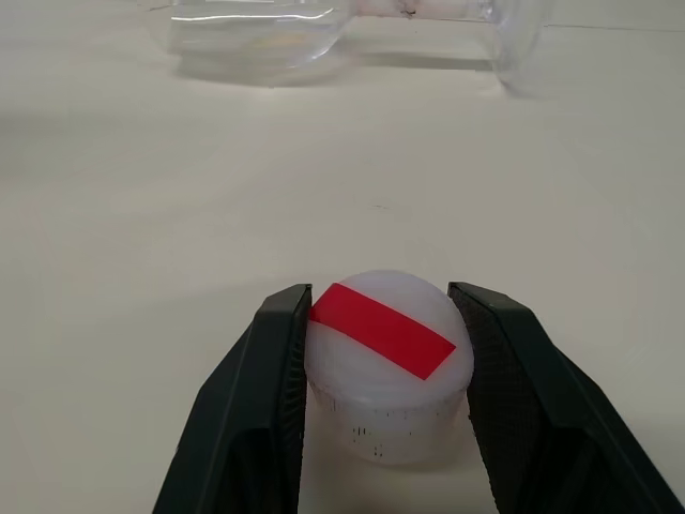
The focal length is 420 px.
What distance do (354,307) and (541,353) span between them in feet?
0.120

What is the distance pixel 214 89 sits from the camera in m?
0.215

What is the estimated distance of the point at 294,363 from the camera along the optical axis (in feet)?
0.233

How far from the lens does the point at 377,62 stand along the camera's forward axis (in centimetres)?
23.6

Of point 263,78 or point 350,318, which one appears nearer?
point 350,318

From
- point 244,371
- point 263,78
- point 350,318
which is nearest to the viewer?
point 244,371

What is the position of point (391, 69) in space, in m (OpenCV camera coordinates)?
(0.029, -0.106, 0.233)

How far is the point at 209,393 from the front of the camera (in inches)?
2.53

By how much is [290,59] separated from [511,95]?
0.401 ft

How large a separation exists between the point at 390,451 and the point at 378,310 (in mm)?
28

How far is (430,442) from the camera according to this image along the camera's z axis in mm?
83

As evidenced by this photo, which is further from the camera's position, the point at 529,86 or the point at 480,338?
the point at 529,86

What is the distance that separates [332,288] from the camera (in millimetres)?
94

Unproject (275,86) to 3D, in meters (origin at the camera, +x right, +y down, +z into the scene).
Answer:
(-0.034, -0.091, 0.218)

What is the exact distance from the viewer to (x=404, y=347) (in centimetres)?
8.0

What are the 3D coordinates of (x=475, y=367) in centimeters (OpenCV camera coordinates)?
(2.7, 2.1, 8.3)

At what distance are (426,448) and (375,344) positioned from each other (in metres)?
0.024

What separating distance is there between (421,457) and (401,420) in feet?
0.050

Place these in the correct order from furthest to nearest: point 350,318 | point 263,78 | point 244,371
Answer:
point 263,78, point 350,318, point 244,371

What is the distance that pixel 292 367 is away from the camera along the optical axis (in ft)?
0.225

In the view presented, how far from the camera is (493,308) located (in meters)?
0.078

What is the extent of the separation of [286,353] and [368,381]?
0.70 inches
